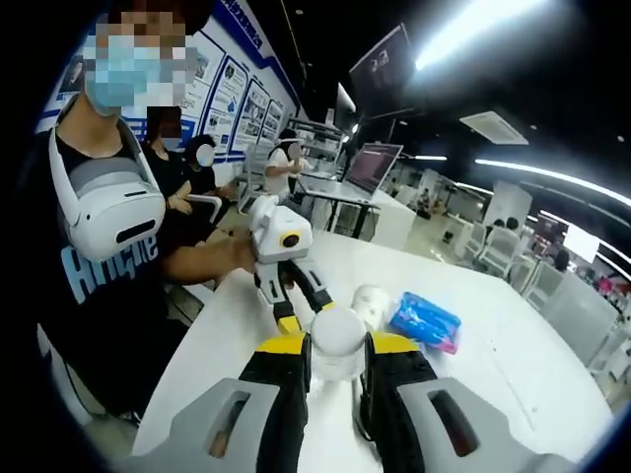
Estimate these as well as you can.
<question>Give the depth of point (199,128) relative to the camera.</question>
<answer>143.7 centimeters</answer>
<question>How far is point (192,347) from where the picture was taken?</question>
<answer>19.9 centimeters</answer>
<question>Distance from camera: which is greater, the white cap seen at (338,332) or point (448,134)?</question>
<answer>point (448,134)</answer>
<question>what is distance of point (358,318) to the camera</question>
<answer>11.4 centimeters</answer>
